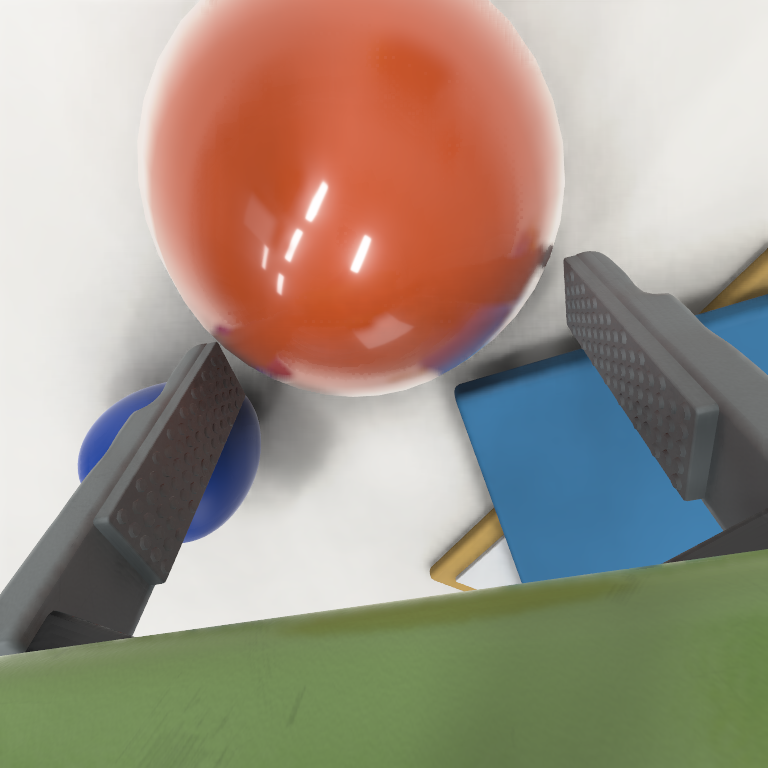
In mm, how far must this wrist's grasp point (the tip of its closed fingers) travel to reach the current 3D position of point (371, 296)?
70

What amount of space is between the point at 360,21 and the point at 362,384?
6.2 cm

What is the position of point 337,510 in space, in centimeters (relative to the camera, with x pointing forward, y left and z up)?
(23.3, 2.3, -6.2)

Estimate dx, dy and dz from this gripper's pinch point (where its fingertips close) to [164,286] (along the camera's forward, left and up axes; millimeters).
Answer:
(22, 79, 19)

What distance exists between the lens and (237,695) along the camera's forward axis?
44mm

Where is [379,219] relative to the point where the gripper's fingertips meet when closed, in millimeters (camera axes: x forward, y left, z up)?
(-74, 2, 9)

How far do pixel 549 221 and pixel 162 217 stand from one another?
0.08 m

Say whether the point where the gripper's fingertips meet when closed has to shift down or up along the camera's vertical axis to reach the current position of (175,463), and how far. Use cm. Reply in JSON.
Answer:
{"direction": "down", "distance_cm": 3.5}

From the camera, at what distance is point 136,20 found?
0.12 metres

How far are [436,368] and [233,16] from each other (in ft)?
0.24

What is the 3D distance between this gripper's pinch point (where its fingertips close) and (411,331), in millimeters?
62

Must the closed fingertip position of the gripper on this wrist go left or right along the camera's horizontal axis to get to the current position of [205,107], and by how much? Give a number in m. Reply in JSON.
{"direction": "left", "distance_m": 0.031}

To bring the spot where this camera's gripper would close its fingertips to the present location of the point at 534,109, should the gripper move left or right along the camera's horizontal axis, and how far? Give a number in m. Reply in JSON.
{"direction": "right", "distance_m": 0.027}

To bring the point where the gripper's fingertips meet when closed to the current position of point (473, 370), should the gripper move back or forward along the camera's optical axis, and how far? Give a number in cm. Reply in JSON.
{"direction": "forward", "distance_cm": 4.0}

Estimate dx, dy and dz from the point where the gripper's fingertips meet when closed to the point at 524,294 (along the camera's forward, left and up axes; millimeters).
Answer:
(-37, -31, 5)

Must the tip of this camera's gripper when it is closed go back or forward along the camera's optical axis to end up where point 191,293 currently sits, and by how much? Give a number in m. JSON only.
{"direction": "back", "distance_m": 0.050}

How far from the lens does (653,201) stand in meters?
0.15

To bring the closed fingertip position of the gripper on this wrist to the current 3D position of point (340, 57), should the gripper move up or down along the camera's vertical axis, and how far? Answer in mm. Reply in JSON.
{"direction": "up", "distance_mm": 34}

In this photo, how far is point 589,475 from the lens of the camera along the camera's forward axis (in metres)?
0.19

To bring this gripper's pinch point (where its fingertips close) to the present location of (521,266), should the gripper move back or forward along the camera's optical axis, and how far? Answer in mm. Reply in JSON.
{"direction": "back", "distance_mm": 51}
